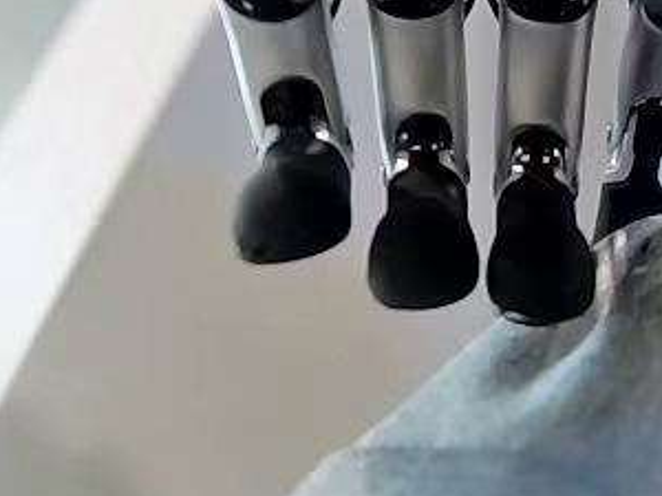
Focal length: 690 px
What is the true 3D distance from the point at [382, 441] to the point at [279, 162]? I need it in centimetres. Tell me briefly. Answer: Straight line: 5.5 centimetres.
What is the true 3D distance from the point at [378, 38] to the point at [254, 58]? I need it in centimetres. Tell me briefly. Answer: Straight line: 2.3 centimetres.
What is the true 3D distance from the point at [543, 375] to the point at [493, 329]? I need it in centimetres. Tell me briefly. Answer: Straight line: 1.6 centimetres.
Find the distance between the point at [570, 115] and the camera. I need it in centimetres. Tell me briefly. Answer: About 13.0 centimetres from the camera.
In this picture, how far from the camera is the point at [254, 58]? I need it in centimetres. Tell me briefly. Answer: Its depth is about 12.7 centimetres.
